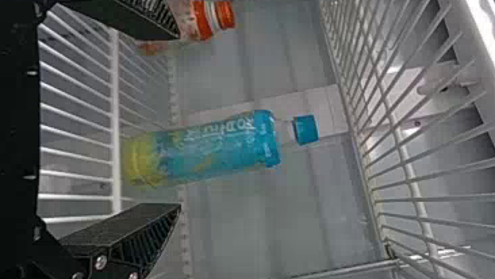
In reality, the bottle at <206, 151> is 6cm wide.
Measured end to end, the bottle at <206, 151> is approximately 20cm.
